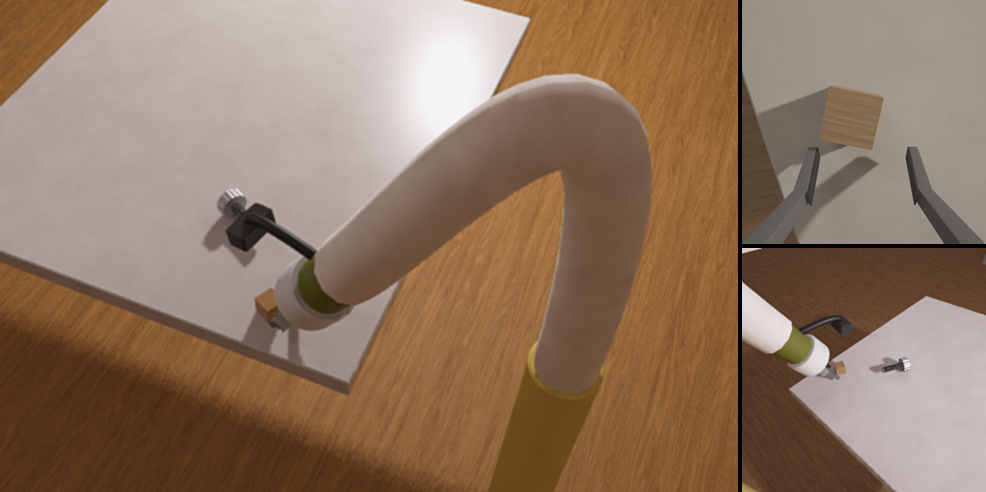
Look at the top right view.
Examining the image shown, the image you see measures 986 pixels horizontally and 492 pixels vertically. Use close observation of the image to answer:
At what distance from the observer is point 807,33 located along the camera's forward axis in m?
0.123

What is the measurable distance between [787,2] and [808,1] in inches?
0.44

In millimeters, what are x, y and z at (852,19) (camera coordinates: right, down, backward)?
(-6, -56, -122)

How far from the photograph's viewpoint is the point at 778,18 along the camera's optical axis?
0.398 ft

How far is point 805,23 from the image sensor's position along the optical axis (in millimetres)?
122

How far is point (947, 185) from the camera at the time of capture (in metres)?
0.140

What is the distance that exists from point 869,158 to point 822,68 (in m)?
0.060

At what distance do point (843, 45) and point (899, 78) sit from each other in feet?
0.119

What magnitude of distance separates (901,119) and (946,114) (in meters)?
0.027

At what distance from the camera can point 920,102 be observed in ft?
0.429

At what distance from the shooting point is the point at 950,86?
12.9 centimetres

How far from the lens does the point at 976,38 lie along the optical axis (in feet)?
0.410

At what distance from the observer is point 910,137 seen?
0.134 meters

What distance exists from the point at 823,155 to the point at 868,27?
0.078 meters

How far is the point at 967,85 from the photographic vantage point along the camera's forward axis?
0.129m

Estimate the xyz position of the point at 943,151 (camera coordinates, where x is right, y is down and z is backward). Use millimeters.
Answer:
(48, 18, -136)

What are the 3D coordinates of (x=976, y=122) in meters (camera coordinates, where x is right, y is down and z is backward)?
(0.067, 0.000, -0.133)
